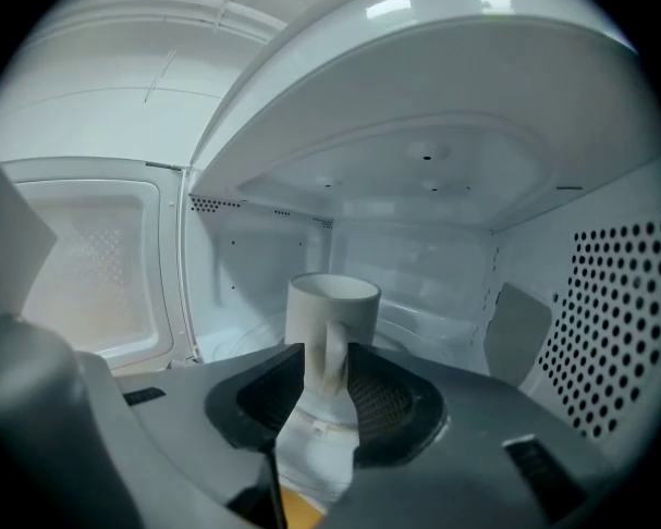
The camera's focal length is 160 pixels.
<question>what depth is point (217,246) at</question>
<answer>17.3 centimeters</answer>
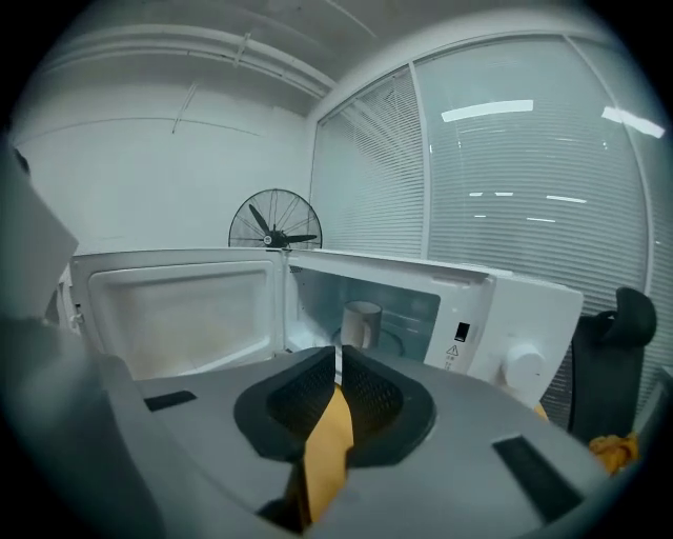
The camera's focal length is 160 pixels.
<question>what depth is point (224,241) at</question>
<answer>120.8 centimeters</answer>
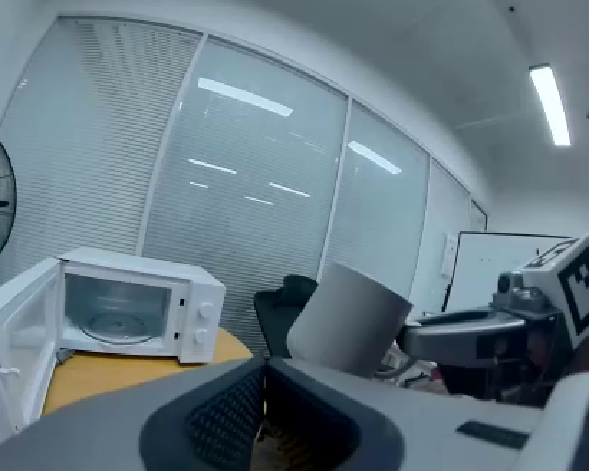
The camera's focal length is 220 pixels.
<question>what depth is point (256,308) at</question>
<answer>102.4 centimeters</answer>
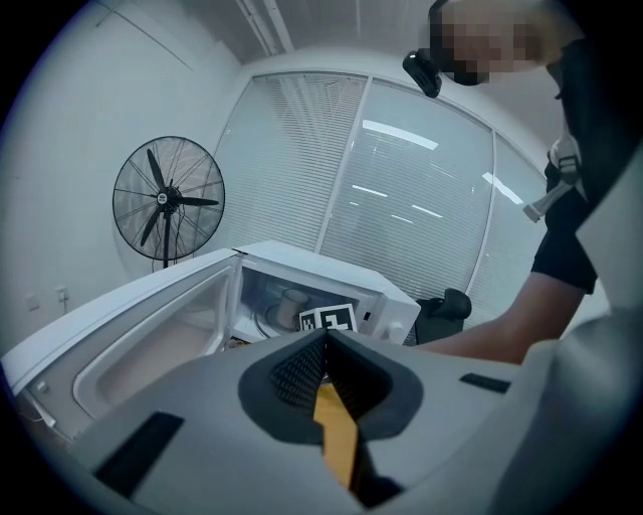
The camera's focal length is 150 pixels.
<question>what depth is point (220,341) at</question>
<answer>28.0 centimeters</answer>
